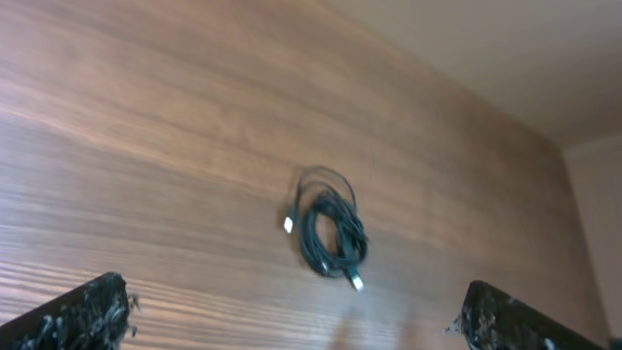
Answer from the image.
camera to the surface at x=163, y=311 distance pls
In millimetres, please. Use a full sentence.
The z-distance from the camera to the surface at x=163, y=311 is 333 millimeters.
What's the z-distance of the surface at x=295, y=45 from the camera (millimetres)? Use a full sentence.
The surface at x=295, y=45 has a depth from the camera of 545 millimeters.
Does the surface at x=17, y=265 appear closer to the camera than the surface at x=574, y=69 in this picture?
Yep
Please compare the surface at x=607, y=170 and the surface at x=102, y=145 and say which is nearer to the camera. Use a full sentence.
When the surface at x=607, y=170 and the surface at x=102, y=145 are compared by distance to the camera, the closer is the surface at x=102, y=145.
